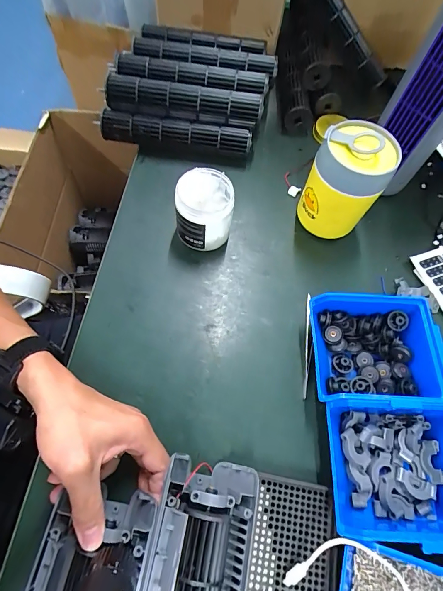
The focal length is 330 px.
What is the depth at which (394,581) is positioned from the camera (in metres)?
0.304

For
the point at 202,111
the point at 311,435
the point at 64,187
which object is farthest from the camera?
the point at 64,187

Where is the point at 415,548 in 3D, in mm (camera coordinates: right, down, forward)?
(163, 212, 279)

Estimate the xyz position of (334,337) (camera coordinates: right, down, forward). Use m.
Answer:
(0.136, 0.050, 0.399)

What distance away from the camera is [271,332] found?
0.426m

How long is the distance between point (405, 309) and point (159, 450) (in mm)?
318

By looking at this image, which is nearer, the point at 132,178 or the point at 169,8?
the point at 132,178

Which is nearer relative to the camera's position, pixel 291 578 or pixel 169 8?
pixel 291 578

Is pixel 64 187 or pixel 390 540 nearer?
pixel 390 540

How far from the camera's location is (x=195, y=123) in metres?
0.511

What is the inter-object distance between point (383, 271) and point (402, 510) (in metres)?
0.291

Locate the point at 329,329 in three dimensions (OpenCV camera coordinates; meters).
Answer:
(0.130, 0.041, 0.400)

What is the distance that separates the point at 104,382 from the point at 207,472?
14.8 centimetres

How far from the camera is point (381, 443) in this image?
1.146ft

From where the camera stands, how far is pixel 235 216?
0.495 meters

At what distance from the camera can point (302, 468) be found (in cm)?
35.2

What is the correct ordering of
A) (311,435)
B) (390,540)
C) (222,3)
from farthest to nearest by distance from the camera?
(222,3) > (311,435) > (390,540)

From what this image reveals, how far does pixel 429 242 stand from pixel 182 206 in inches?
14.68

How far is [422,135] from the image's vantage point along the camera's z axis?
44.6 centimetres

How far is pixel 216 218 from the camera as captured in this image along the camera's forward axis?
415 mm

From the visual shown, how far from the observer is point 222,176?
16.77 inches

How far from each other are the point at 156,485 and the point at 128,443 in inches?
2.04

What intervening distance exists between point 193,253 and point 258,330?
142mm
